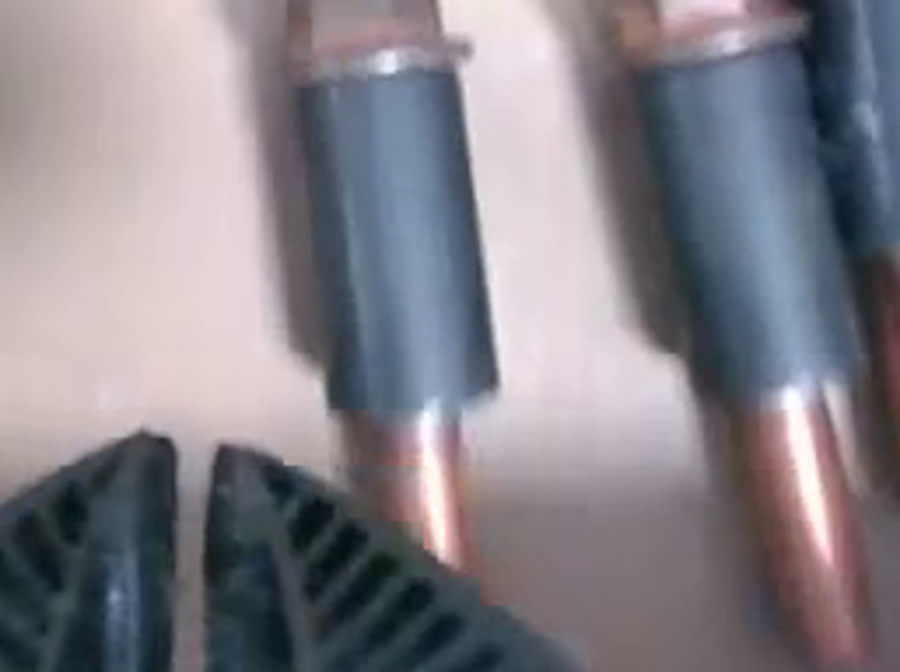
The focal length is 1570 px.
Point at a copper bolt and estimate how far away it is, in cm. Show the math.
Location: (789, 446)
Opposite edges: (777, 397), (838, 670)
Span in pixels = sqrt((838 - 777)^2 + (670 - 397)^2) = 280 px
Actual span ≈ 3.0 cm
Depth = focal length * actual span / span in pixels = 1570 * 3.0 / 280 = 16.8 cm
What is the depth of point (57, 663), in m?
0.10
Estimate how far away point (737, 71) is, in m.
0.15
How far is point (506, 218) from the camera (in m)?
0.17
